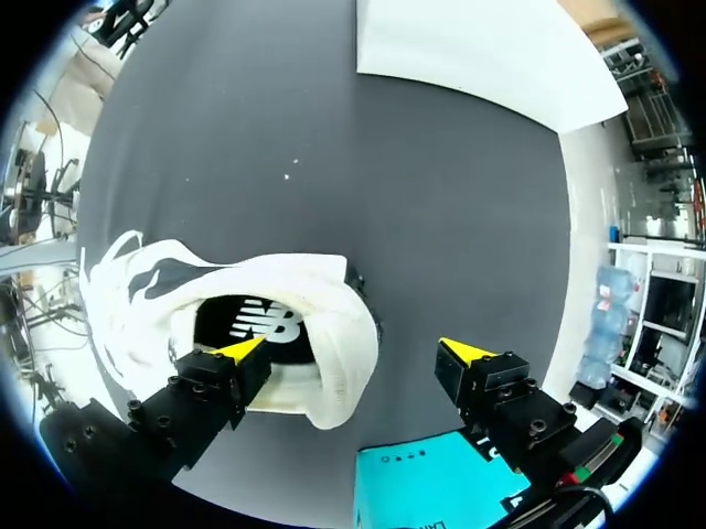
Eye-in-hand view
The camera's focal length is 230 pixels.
### Can you see whether the surface at (x=547, y=290) or the surface at (x=293, y=177) is farther from the camera?
The farther one is the surface at (x=547, y=290).

### Guess how far the surface at (x=264, y=83) is from the lens.
Somewhere near 166 mm.

### How far back from the lens is the surface at (x=391, y=161)?
I'd say 186 mm.

### So how far away from us is the surface at (x=175, y=165) in this picture?
Roughly 163 mm from the viewpoint.

### How far is the surface at (x=399, y=62) from me, looking through this camera?
152 mm, roughly.

### What's the depth to the surface at (x=170, y=135)?
Close to 158 mm.

### Q: distance between the surface at (x=175, y=165) and the surface at (x=293, y=177)?
Looks like 125 mm.

